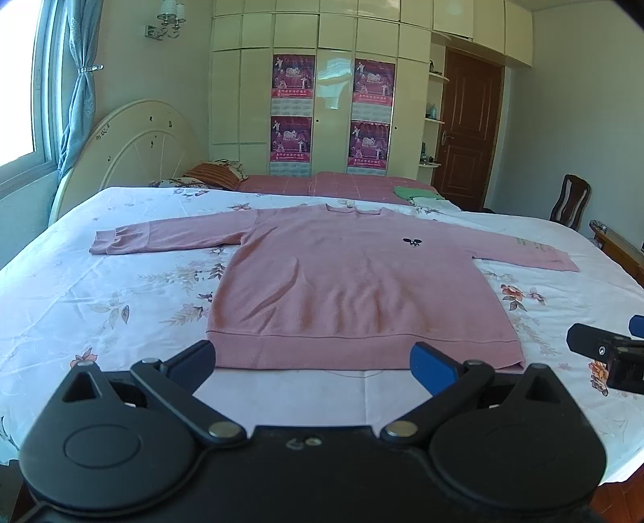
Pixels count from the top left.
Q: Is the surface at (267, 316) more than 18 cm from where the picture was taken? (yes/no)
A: yes
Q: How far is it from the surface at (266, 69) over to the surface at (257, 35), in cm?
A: 36.5 cm
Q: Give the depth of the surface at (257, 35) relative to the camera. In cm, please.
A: 201.7 cm
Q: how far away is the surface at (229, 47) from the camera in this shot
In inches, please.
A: 80.9 in
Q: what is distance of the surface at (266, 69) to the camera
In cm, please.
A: 221.5 cm
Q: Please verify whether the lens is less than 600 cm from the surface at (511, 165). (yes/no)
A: yes
